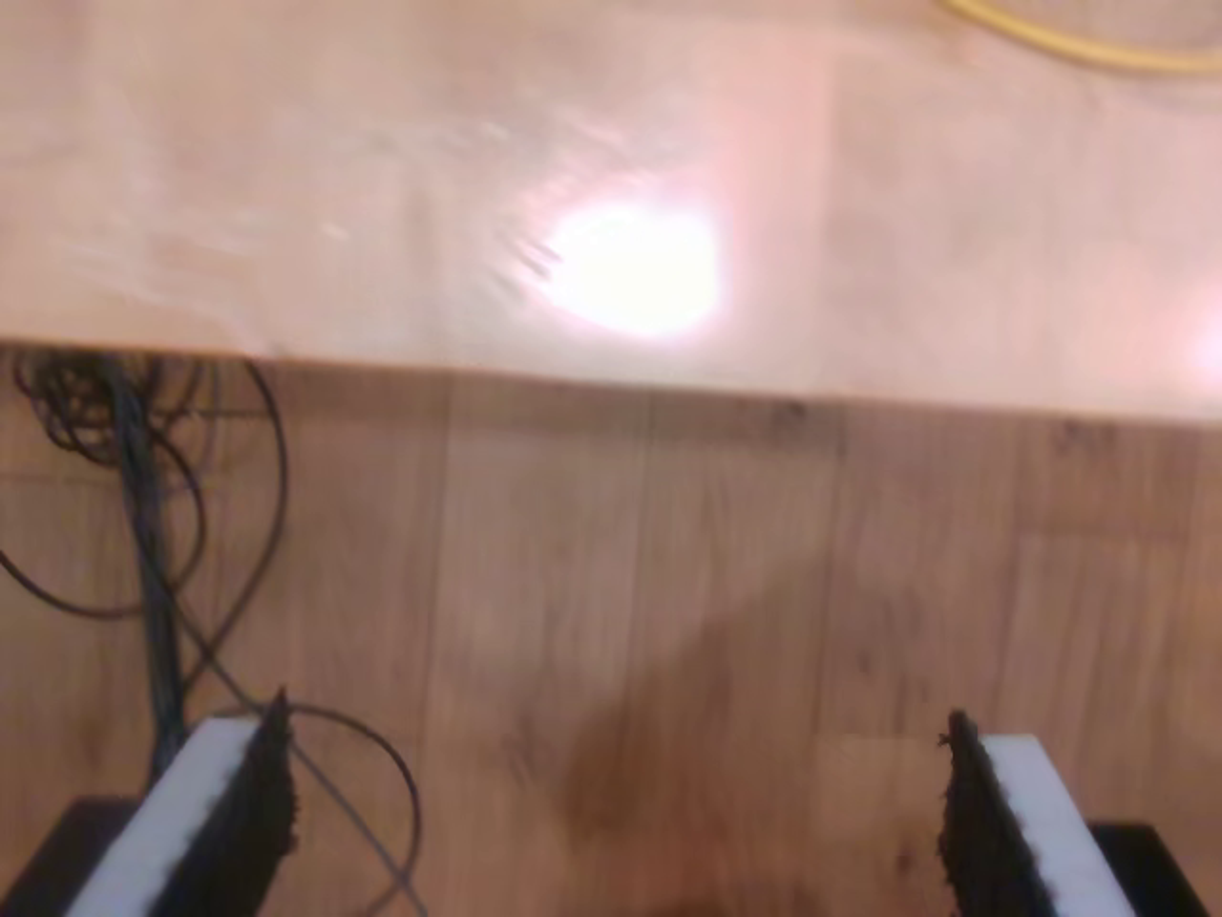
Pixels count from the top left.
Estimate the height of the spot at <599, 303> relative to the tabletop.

~0.0 centimetres.

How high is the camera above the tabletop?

~35.9 centimetres.

